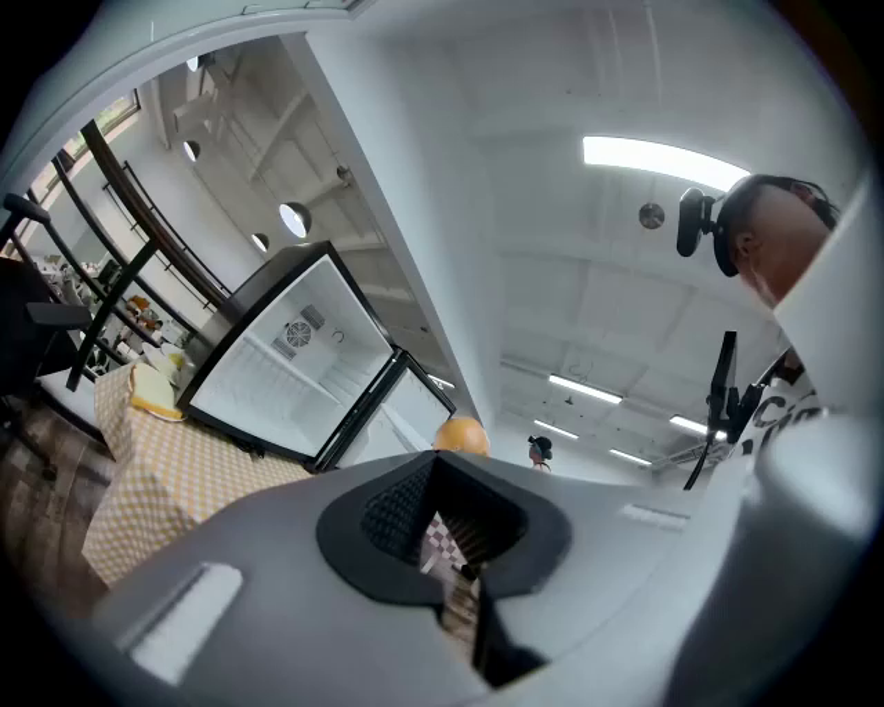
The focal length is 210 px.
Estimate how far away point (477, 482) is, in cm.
7.8
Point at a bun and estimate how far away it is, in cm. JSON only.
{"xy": [460, 437], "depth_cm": 21.6}
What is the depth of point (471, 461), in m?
0.09
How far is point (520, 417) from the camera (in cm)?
636.8
